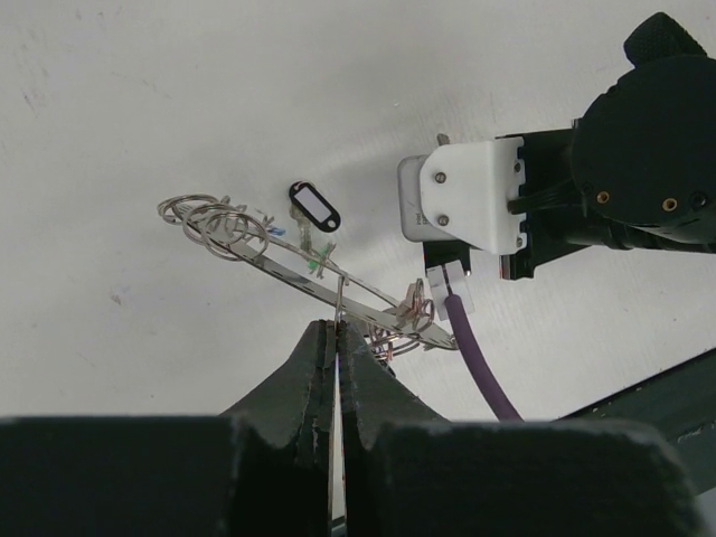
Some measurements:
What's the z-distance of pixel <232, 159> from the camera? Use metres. 0.377
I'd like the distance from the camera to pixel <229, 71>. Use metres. 0.367
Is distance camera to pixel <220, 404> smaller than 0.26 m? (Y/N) N.
